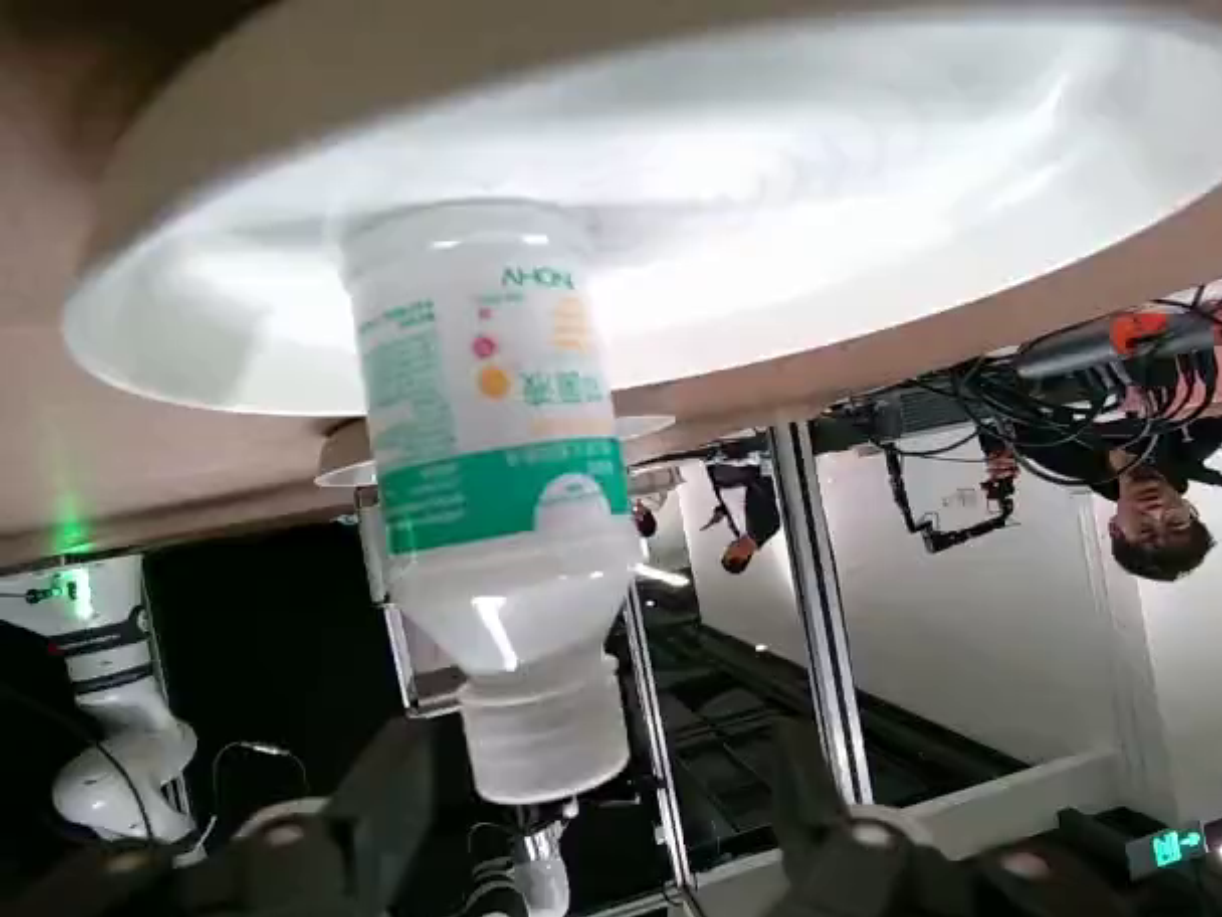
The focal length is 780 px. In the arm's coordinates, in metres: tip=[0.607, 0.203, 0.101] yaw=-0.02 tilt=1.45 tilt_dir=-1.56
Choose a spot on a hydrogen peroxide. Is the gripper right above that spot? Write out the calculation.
Hydrogen peroxide: pixel (493, 505)
Spot straight below the gripper: (605, 746)
Gap right in the image: about -0.007 m
Gap up in the image: about 0.026 m
Image right, in the arm's axes = (cos(yaw), sin(yaw)) = (cos(-0.02), sin(-0.02)) = (1.000, -0.020)
Image up, in the arm's axes = (-sin(yaw), cos(yaw)) = (0.020, 1.000)
Move = gap right * image right + gap up * image up = -0.007 * (1.000, -0.020) + 0.026 * (0.020, 1.000) = (-0.006, 0.026) m
New position = tip + move = (0.607, 0.203) + (-0.006, 0.026) = (0.601, 0.229) m
Length of the move = sqrt((-0.006)^2 + 0.026^2) = 0.027 m
Lined up (within 0.02 m)? 0.027 >= 0.02, so no
